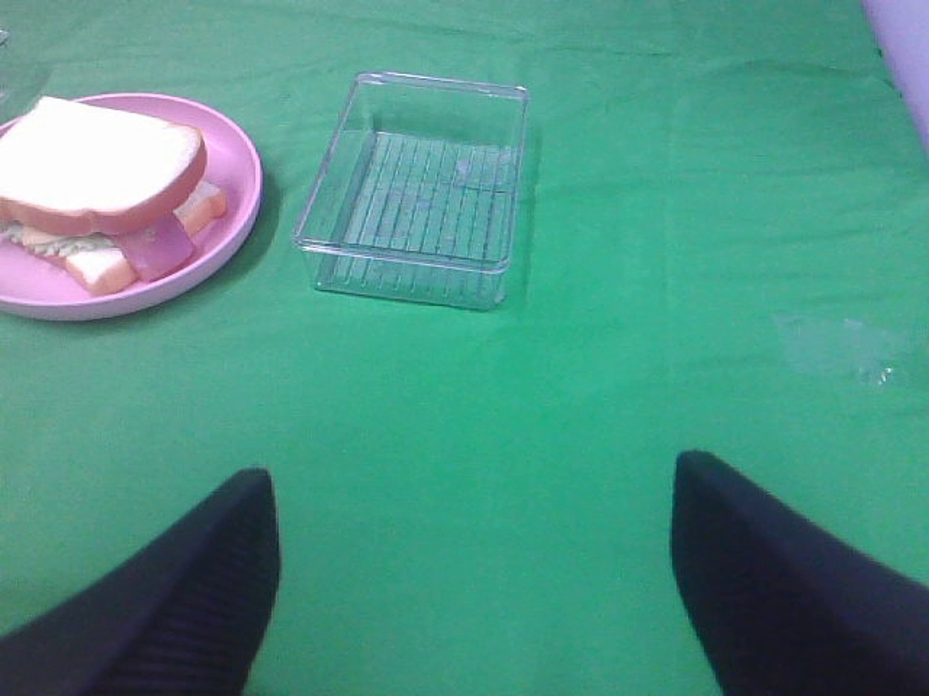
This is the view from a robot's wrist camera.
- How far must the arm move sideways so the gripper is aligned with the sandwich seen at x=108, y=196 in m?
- It comes to 0.205 meters left.
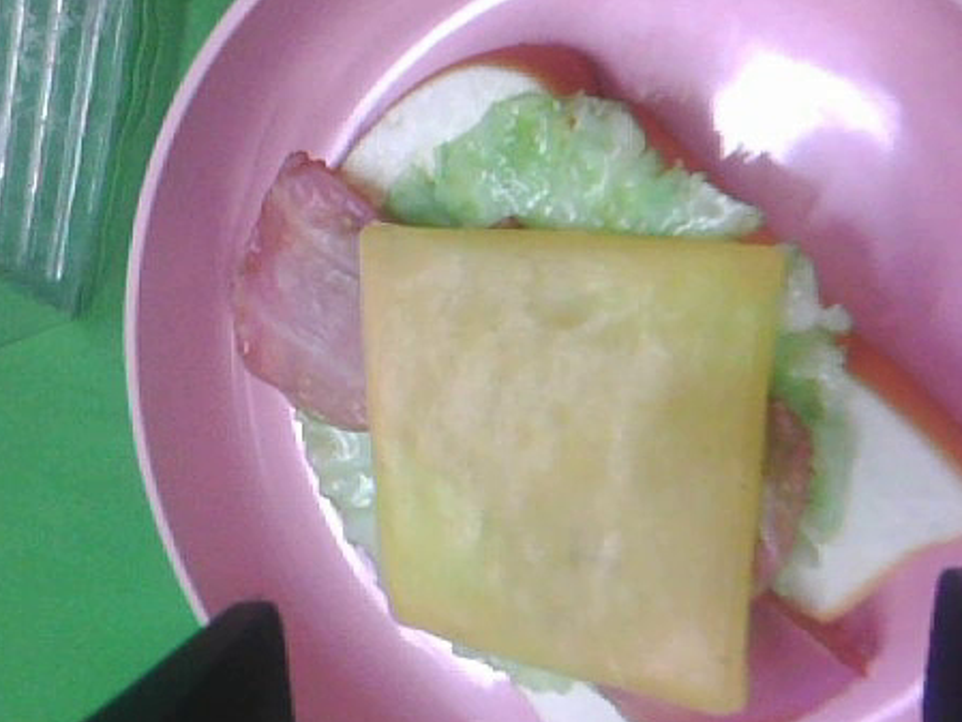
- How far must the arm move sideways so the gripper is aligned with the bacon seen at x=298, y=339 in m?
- It comes to 0.058 meters left.
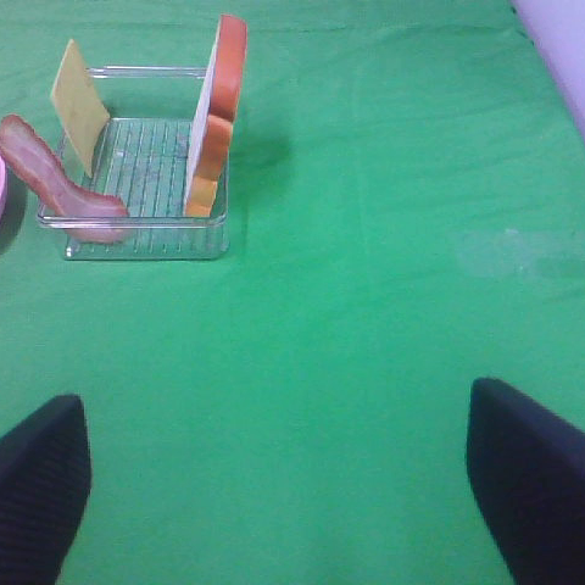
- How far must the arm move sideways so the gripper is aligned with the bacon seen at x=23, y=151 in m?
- It comes to 0.162 meters left.
